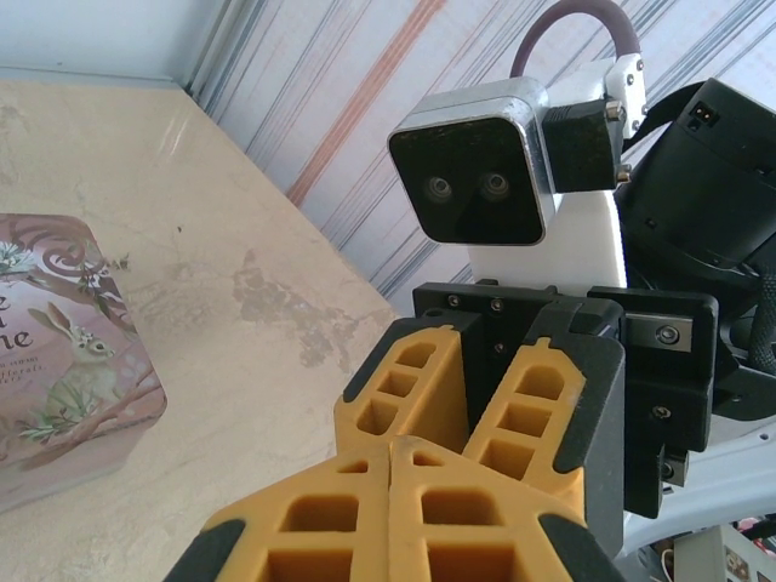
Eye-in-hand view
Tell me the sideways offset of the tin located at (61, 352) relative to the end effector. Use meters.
Left: 0.201m.
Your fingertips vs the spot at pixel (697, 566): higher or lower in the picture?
Higher.
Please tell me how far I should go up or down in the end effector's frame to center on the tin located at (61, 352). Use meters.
Down: 0.091m.
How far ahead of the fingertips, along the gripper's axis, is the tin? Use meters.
0.172m.
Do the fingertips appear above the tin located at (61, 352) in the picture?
No.
